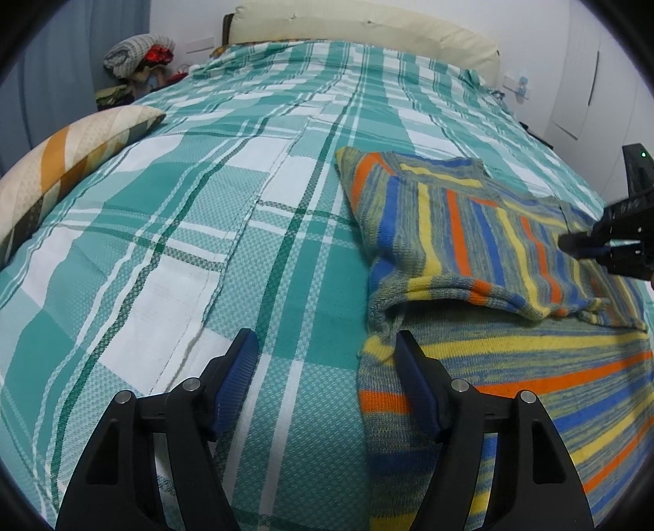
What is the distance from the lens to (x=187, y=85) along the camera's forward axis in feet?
2.538

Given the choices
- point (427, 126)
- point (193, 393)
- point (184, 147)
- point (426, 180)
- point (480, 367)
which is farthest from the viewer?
point (427, 126)

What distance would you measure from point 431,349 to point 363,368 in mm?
31

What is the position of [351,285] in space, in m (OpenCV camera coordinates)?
(0.013, 0.008, 0.117)

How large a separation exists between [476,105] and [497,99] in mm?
327

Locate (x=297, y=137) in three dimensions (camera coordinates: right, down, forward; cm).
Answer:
(-2.8, -13.6, 23.3)

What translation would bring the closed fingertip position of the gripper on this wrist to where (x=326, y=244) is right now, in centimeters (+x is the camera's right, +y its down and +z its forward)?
(0.2, -4.8, 0.4)

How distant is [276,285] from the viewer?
11.2cm

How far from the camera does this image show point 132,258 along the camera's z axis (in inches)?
4.44

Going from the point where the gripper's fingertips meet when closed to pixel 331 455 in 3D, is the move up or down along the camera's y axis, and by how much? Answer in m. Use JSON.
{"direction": "down", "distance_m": 0.027}

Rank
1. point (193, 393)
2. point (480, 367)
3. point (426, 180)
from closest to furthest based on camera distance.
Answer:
point (193, 393) < point (480, 367) < point (426, 180)

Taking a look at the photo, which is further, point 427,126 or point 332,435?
point 427,126

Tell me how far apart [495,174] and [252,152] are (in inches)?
11.04

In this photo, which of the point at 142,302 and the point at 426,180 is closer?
the point at 142,302

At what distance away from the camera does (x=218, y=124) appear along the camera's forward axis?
26.4 centimetres

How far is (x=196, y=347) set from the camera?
0.087m

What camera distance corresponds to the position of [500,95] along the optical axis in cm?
91.8

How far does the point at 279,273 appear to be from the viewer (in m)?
0.117

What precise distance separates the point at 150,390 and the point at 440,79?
4.455ft

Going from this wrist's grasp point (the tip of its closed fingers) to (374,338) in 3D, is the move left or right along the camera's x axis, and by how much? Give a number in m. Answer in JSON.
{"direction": "right", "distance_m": 0.021}

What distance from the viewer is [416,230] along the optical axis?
12.8 cm

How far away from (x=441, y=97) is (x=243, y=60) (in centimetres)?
91.8

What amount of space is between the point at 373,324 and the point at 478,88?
146.9cm

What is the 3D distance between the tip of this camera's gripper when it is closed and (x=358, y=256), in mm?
45

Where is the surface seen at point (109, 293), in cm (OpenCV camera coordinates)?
(-11.3, 1.3, 9.6)

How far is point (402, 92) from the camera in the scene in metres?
0.696
